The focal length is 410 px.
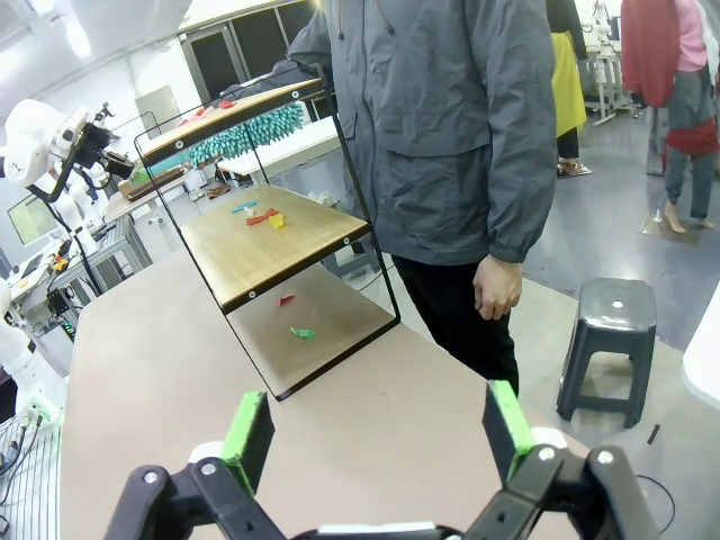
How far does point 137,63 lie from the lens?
4.700m

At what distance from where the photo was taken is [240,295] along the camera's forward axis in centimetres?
43.5

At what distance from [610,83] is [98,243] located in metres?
4.797

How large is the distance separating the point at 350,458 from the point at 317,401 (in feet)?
0.338

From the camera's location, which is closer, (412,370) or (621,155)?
(412,370)

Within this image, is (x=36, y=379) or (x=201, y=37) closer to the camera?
(x=36, y=379)

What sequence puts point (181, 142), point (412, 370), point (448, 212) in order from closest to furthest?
point (181, 142) → point (412, 370) → point (448, 212)

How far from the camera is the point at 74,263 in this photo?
177.9 centimetres

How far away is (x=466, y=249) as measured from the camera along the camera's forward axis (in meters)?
0.679

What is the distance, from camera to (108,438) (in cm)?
52.4

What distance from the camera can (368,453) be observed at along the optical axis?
0.407 metres

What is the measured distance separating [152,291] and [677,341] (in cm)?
178.8

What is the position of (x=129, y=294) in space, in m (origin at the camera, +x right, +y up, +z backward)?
(-0.624, -0.038, -0.972)

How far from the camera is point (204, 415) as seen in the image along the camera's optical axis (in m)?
0.522

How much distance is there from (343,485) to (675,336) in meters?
1.505

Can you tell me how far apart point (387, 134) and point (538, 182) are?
25.0 centimetres

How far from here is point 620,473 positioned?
0.080 m

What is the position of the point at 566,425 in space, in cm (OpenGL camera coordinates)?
(66.6, -47.3, -114.0)

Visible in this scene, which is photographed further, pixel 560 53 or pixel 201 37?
pixel 201 37

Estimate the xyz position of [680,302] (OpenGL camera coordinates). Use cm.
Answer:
(137.1, -9.4, -135.5)

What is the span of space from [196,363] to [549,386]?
122.3 cm

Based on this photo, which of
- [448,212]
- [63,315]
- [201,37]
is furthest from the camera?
[201,37]

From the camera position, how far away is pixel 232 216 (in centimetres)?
68.3
